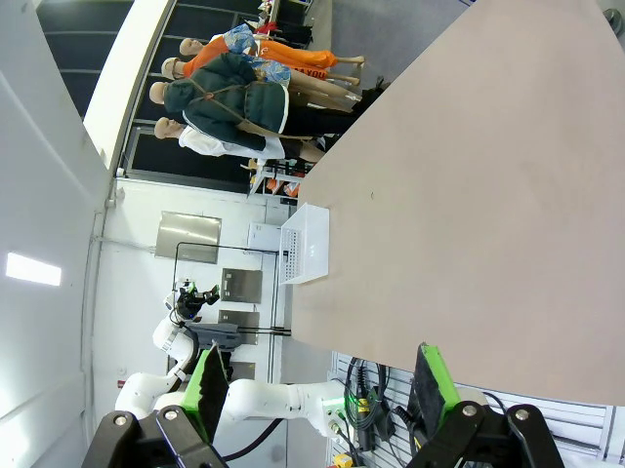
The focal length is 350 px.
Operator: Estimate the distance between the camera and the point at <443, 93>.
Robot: Approximately 1.8 feet.
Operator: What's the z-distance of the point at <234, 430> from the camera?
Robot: 12.3 feet.
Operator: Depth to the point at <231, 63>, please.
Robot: It's 6.8 feet away.
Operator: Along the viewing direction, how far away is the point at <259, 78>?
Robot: Its depth is about 7.4 feet.
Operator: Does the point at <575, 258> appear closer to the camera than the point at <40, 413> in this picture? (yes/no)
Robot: Yes
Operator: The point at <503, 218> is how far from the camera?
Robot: Estimated at 1.4 feet.
